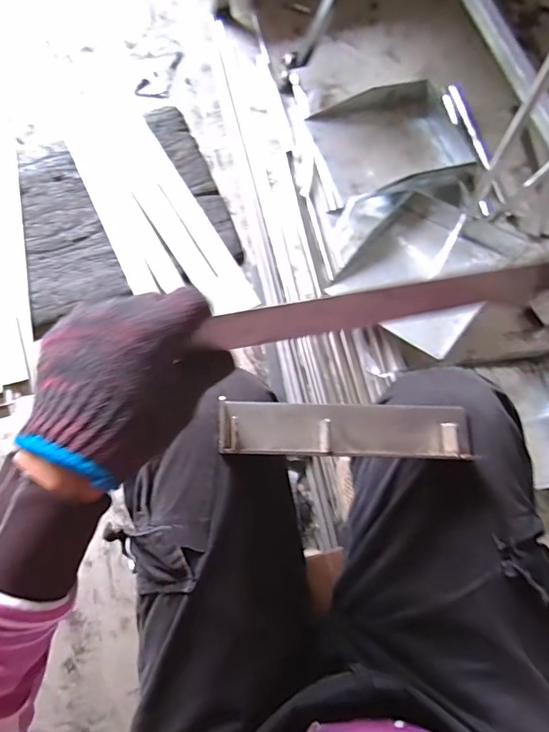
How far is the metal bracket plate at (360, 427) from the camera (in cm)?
36.4
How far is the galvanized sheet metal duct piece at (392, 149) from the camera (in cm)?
104.3
